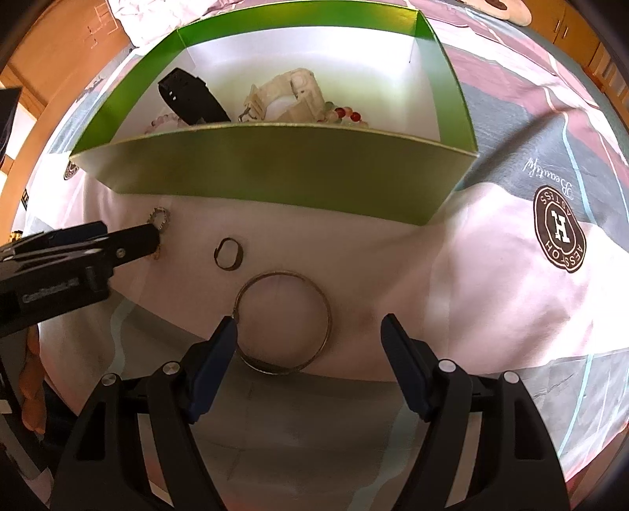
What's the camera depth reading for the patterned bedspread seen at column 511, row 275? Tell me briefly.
The depth is 5 inches.

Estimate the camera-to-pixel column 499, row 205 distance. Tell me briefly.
About 5 inches from the camera.

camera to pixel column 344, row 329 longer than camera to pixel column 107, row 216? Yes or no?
No.

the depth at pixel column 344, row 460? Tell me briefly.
Its depth is about 4 inches.

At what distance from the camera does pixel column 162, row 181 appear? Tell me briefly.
Depth: 6 inches.

